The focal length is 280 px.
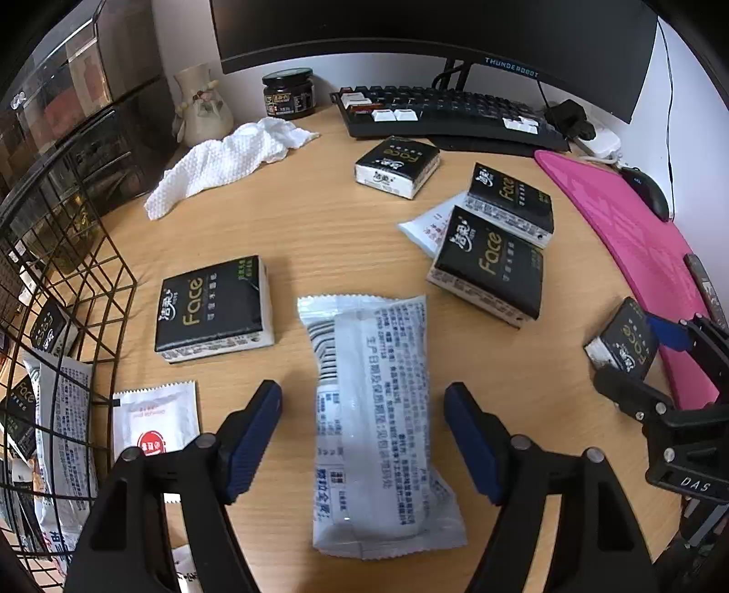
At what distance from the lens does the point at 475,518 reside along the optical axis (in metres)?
0.091

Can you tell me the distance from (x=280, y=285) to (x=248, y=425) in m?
0.090

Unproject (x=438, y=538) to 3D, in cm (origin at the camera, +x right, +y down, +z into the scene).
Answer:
(2.5, 7.5, 6.7)

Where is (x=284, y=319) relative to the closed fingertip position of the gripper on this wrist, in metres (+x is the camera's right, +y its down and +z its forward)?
(-0.040, -0.030, 0.013)

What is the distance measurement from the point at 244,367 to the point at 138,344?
8.2 centimetres

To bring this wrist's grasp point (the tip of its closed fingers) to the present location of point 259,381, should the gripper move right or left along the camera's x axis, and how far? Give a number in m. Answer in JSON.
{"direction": "left", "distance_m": 0.049}

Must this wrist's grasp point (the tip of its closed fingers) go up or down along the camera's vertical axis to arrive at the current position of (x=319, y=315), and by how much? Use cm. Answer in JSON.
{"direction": "up", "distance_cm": 3.3}

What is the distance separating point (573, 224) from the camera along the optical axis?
0.626ft

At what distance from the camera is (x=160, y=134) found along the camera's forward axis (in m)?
0.227

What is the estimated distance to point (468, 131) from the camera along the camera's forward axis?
0.807 ft

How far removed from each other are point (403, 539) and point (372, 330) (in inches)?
3.21

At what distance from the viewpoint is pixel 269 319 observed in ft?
0.429

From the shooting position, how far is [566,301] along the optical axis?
149 mm

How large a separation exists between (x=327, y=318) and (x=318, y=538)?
8.9 centimetres

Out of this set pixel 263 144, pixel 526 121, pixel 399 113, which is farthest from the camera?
pixel 526 121

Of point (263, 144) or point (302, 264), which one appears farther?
point (263, 144)

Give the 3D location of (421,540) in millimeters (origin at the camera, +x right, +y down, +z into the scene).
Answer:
(20, 75, 67)

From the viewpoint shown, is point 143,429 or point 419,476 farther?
point 143,429

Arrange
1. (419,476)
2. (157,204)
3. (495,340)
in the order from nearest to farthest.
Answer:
(419,476) → (495,340) → (157,204)

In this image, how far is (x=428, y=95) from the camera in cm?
26.6

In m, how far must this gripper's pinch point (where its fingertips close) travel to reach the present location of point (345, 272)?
0.064

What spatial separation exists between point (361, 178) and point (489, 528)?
23.4 cm

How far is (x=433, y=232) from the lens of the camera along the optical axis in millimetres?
162

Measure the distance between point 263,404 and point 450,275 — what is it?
10.1cm

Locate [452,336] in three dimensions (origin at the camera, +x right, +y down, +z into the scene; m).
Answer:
(0.047, 0.013, 0.138)

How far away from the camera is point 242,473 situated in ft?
0.227

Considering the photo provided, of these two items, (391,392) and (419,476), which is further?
(391,392)
